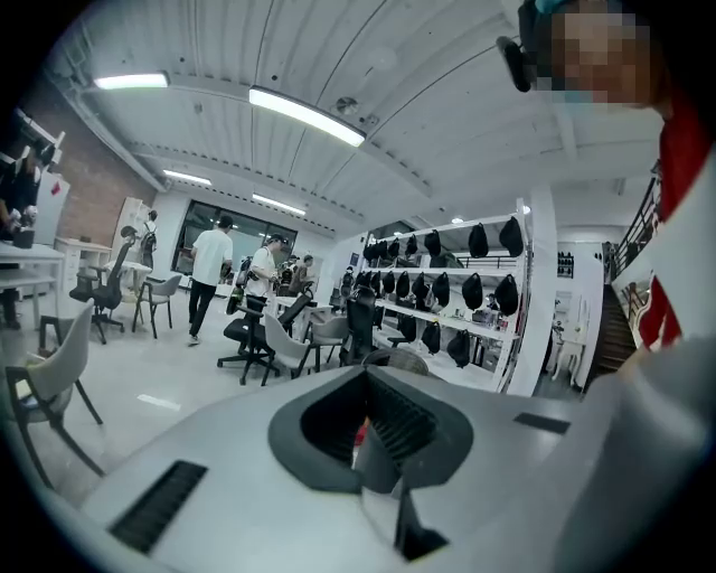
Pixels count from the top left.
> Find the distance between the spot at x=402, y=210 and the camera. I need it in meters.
3.25
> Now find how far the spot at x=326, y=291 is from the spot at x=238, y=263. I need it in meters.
2.64
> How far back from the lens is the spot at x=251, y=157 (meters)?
2.20
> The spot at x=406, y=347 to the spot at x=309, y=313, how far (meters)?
1.23
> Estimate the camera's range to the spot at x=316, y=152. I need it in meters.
2.07
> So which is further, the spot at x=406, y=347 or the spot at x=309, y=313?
spot at x=309, y=313
